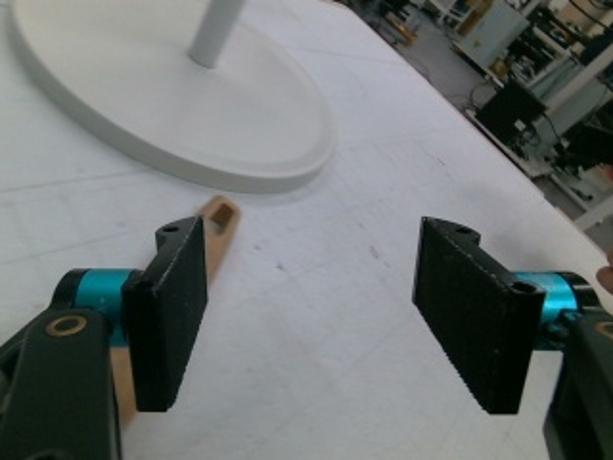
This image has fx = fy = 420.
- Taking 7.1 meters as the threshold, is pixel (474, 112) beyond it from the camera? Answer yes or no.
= no
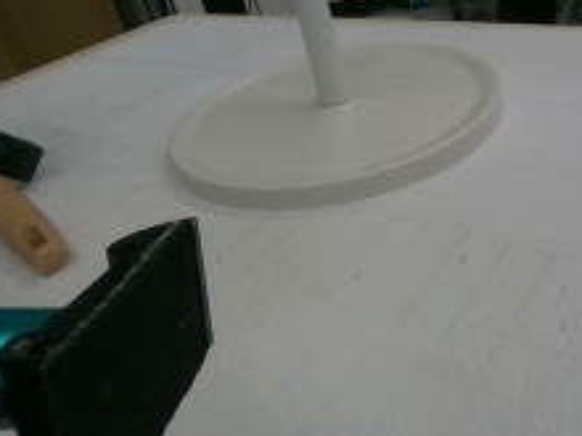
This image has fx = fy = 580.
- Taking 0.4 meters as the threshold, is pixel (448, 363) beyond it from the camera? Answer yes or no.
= no
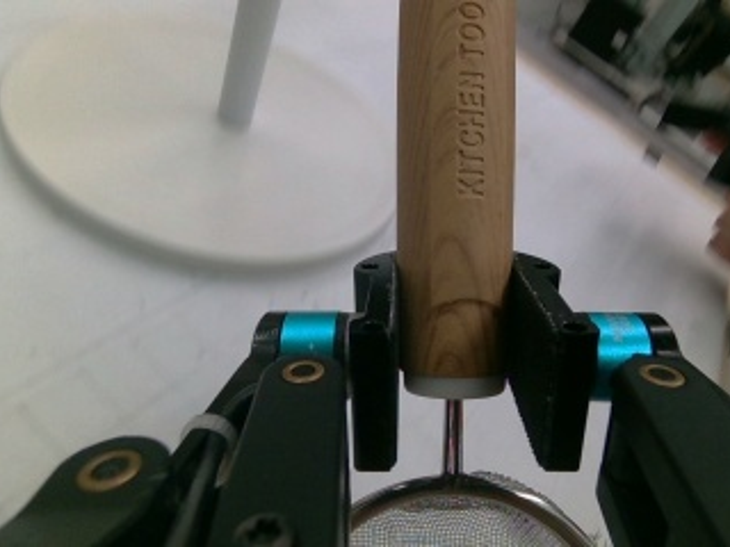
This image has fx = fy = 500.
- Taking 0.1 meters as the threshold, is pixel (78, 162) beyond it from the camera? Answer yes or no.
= yes
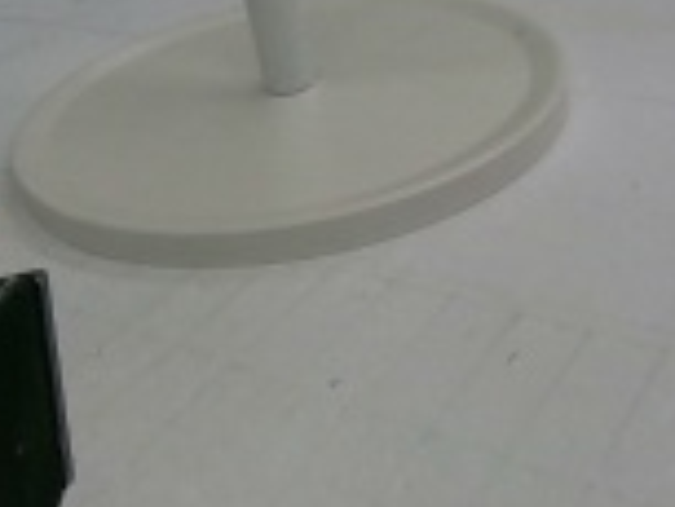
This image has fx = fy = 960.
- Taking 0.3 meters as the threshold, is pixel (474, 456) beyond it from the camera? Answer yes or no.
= no
